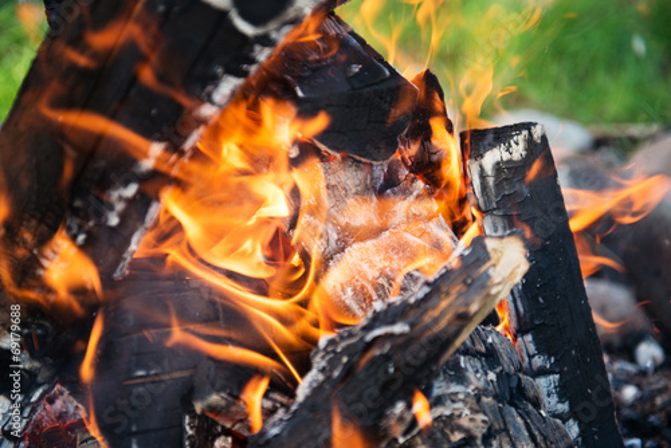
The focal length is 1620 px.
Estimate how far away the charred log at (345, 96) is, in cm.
120.6
